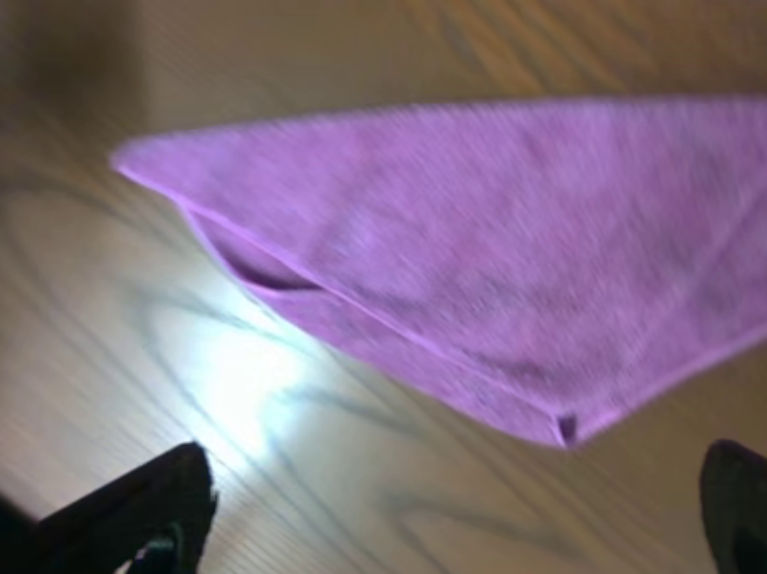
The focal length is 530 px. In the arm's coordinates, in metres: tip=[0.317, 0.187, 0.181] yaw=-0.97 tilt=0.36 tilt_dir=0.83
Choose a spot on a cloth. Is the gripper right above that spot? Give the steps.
Cloth: at (541, 251)
Where the gripper would land: (481, 325)
Offset right in the picture ≈ 0.031 m
Offset up in the picture ≈ 0.040 m
Picture right, in the arm's axes = (cos(yaw), sin(yaw)) = (cos(-0.97), sin(-0.97)) = (0.565, -0.825)
Picture up, in the arm's axes = (-sin(yaw), cos(yaw)) = (0.825, 0.565)
Move = offset right · picture right + offset up · picture up = 0.031 · (0.565, -0.825) + 0.040 · (0.825, 0.565) = (0.051, -0.003) m
Goal = tip + move = (0.317, 0.187) + (0.051, -0.003) = (0.368, 0.184) m
Length of the move = √(0.051² + (-0.003)²) = 0.051 m
Lined up (within 0.02 m)? 0.051 ≥ 0.02, so no
